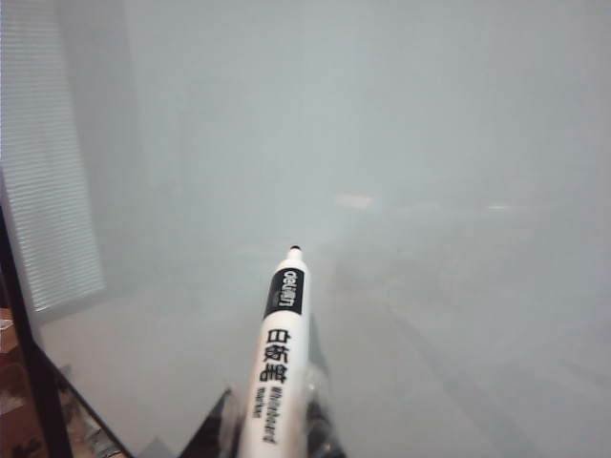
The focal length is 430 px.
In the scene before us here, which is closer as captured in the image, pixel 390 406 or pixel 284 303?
pixel 284 303

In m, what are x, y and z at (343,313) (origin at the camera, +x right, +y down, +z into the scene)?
(0.019, 0.050, 0.252)

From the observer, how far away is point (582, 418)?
17.0 centimetres

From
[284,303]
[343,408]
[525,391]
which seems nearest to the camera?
[284,303]

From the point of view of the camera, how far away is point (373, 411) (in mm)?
241

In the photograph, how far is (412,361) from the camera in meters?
0.220

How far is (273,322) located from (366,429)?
158 millimetres

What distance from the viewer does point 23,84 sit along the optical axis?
58.3 centimetres

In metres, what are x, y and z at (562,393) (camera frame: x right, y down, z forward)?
(0.101, 0.067, 0.175)

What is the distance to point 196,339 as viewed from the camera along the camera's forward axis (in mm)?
380

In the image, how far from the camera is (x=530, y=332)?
181 millimetres

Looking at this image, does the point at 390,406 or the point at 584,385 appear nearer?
the point at 584,385

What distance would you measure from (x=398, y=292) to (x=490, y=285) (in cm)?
4.7

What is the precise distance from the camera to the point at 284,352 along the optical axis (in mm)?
114

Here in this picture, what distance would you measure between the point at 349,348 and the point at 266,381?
0.152 m

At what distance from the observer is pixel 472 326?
0.197m

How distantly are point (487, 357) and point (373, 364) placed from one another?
6.5cm
